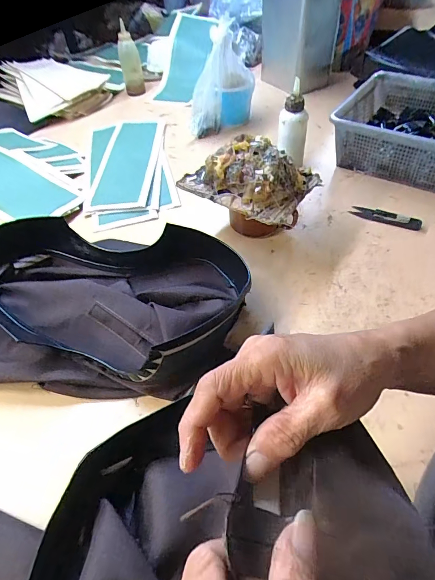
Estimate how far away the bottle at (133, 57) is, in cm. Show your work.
Edge pixels: (120, 18), (138, 96)
Physical size ≈ 19.4 cm
Apparent size = √((138 - 120)² + (96 - 18)²) = 80 px
Focal length ≈ 350 px
Distance from the camera = focal length × physical size / apparent size = 350 × 19.4 / 80 = 84.9 cm
